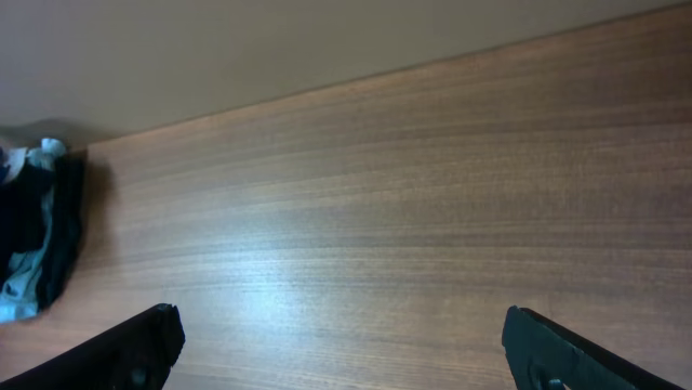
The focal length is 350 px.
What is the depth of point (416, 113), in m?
0.434
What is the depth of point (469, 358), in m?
0.330
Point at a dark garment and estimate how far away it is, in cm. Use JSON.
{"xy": [61, 250], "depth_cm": 58.8}
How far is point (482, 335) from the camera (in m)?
0.332
